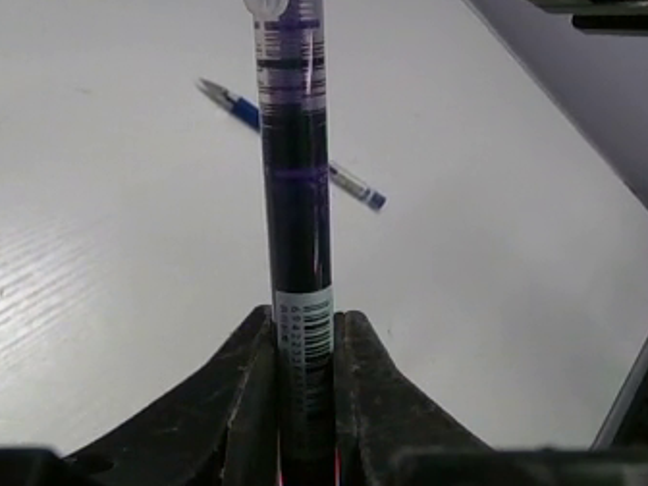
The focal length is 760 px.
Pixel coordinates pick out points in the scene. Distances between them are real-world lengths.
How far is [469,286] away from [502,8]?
37.9 cm

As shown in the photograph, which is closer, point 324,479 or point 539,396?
point 324,479

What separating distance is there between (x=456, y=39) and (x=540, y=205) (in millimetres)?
173

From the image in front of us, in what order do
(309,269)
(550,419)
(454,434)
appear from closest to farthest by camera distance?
(454,434) → (309,269) → (550,419)

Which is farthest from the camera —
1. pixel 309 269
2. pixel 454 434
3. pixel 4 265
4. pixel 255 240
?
pixel 255 240

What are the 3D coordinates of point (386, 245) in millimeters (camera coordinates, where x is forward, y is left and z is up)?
(469, -39, -2)

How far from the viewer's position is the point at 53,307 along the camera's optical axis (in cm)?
33.1

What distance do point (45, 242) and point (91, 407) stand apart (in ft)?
0.264

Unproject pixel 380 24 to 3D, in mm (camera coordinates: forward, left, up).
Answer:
(602, -46, 175)

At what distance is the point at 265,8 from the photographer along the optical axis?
3.92 inches

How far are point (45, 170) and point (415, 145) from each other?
269mm

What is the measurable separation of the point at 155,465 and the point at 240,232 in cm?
33.8

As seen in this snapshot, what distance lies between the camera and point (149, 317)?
0.354m

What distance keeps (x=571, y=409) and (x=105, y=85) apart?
34.7 centimetres

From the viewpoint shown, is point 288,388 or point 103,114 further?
point 103,114

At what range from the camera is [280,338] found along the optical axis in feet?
0.392

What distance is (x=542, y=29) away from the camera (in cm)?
73.9

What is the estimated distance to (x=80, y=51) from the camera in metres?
0.416

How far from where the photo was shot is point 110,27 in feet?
1.432

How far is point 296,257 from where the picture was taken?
112mm

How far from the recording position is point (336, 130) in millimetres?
502

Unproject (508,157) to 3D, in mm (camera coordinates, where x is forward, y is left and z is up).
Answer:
(603, -148, 69)

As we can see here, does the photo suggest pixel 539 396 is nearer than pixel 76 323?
No
